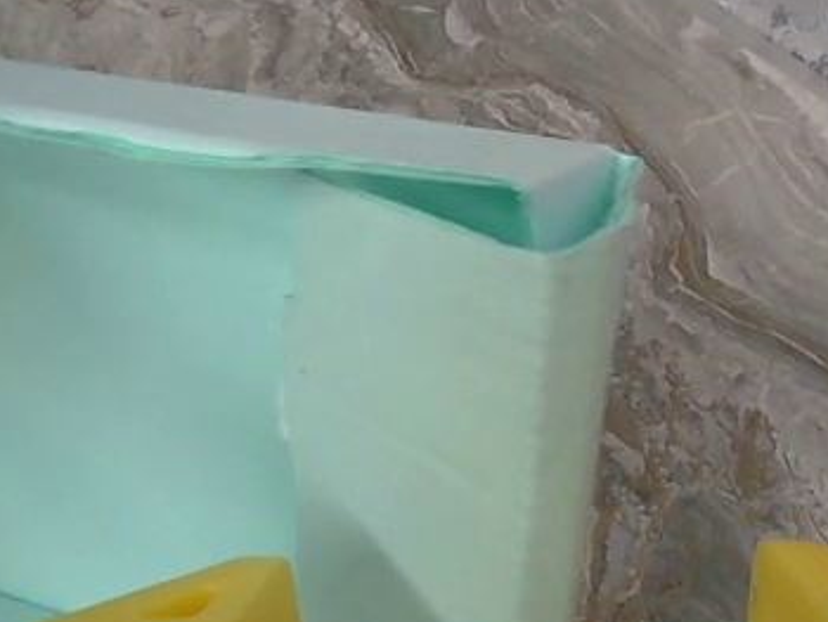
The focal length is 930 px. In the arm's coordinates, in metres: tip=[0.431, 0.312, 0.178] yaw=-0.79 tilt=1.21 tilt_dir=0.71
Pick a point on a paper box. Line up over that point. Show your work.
Paper box: pixel (102, 337)
Where the gripper would land: (524, 591)
Offset right in the picture ≈ -0.062 m
Offset up in the picture ≈ 0.053 m
Picture right, in the arm's axes = (cos(yaw), sin(yaw)) = (cos(-0.79), sin(-0.79)) = (0.704, -0.710)
Picture up, in the arm's axes = (-sin(yaw), cos(yaw)) = (0.710, 0.704)
Move = offset right × picture right + offset up × picture up = -0.062 × (0.704, -0.710) + 0.053 × (0.710, 0.704) = (-0.006, 0.081) m
New position = tip + move = (0.431, 0.312) + (-0.006, 0.081) = (0.425, 0.393) m
Distance to move = √((-0.006)² + 0.081²) = 0.081 m
Already lined up (within 0.02 m)? 0.081 ≥ 0.02, so no
